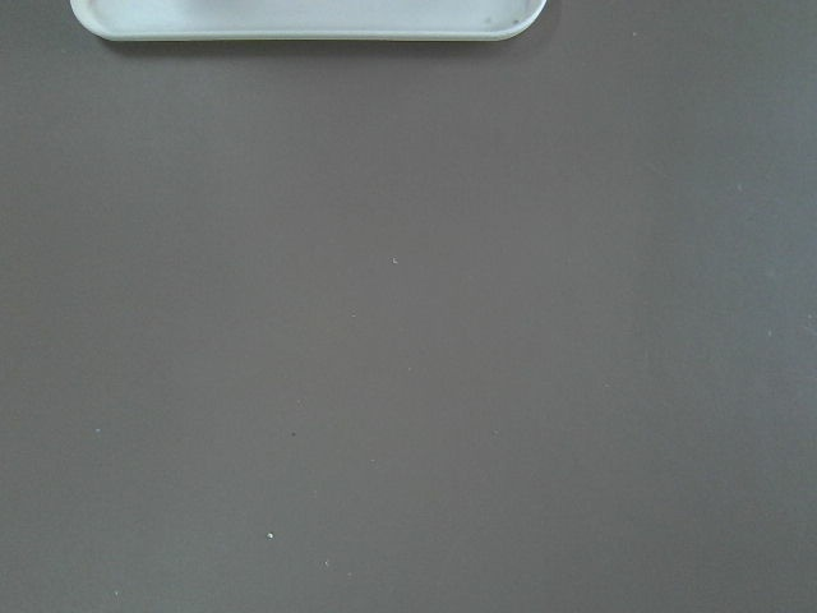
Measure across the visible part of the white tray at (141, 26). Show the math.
Real span ≈ 29.2 cm
Edges: (79, 19), (534, 19)
Apparent span = 534 - 79 = 455 px
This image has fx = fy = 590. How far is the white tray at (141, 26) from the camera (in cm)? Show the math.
Distance from the camera = focal length × real span / apparent span = 590 × 29.2 / 455 = 37.9 cm
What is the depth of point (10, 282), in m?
0.381
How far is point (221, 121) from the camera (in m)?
0.380
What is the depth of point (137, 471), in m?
0.365
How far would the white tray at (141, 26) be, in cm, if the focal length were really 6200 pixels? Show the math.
Distance from the camera = focal length × real span / apparent span = 6200 × 29.2 / 455 = 397.9 cm
